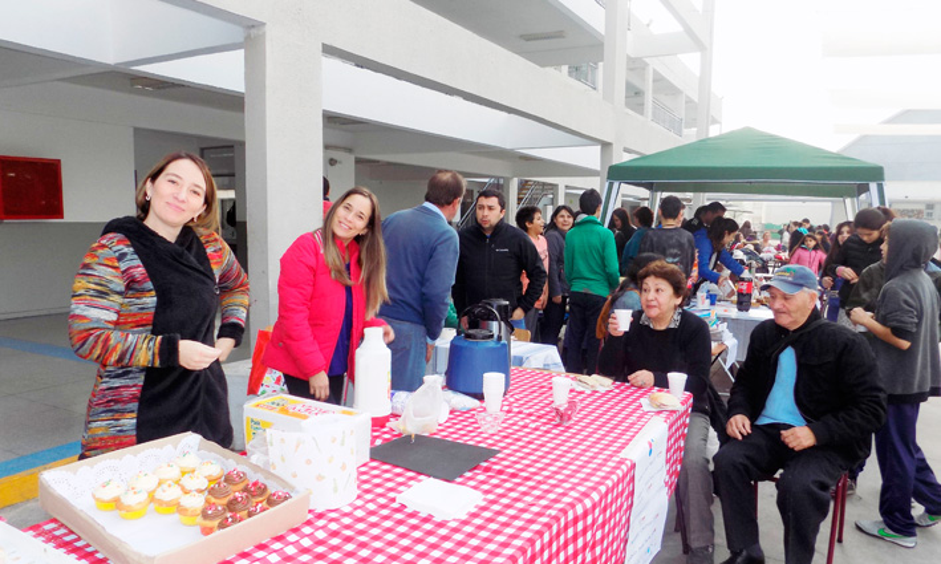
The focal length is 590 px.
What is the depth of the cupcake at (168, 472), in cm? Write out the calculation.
Opposite edges: (153, 472), (181, 472)
Real size ≈ 6.0 cm
Apparent size = 181 - 153 = 28 px
Depth = focal length * real size / apparent size = 590 * 6.0 / 28 = 126.4 cm
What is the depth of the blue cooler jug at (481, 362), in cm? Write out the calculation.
Opposite edges: (446, 367), (510, 367)
Real size ≈ 23.3 cm
Apparent size = 510 - 446 = 64 px
Depth = focal length * real size / apparent size = 590 * 23.3 / 64 = 214.8 cm
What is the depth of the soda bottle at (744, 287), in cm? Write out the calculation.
Opposite edges: (746, 269), (746, 312)
Real size ≈ 37.1 cm
Apparent size = 312 - 269 = 43 px
Depth = focal length * real size / apparent size = 590 * 37.1 / 43 = 509.0 cm
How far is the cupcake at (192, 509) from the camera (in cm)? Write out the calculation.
Opposite edges: (191, 492), (191, 525)
Real size ≈ 6.6 cm
Apparent size = 525 - 492 = 33 px
Depth = focal length * real size / apparent size = 590 * 6.6 / 33 = 118.0 cm
